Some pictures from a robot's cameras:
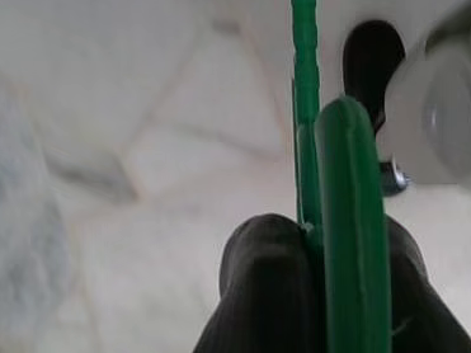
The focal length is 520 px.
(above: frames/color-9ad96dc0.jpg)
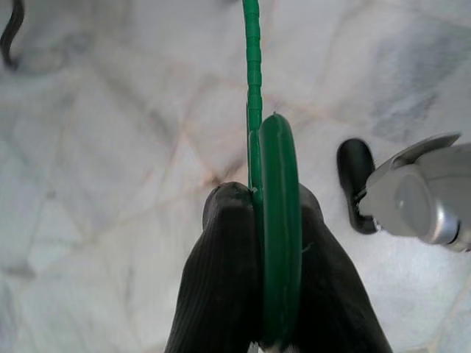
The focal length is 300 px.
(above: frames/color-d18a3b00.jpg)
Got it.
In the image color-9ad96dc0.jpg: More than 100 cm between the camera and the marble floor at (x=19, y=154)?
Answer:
No.
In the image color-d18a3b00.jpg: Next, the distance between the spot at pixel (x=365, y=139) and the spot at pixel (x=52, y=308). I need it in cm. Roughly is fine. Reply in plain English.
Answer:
Taking depth into account, the spot at pixel (x=365, y=139) and the spot at pixel (x=52, y=308) are 92 cm apart.
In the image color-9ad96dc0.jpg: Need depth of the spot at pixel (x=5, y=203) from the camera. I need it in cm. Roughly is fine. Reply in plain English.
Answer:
The spot at pixel (x=5, y=203) lies at roughly 67 cm from the camera.
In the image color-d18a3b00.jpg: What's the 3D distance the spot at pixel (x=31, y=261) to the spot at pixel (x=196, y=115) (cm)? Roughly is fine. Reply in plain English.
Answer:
The spot at pixel (x=31, y=261) and the spot at pixel (x=196, y=115) are 64 cm apart.
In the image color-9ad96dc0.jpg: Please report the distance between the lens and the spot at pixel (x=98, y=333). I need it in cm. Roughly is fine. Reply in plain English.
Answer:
In camera coordinates, the spot at pixel (x=98, y=333) has a depth of 68 cm.
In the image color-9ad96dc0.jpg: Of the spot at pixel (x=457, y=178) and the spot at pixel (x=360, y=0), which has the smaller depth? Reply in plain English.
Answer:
Between the spot at pixel (x=457, y=178) and the spot at pixel (x=360, y=0), the one more in the foreground is the spot at pixel (x=457, y=178).
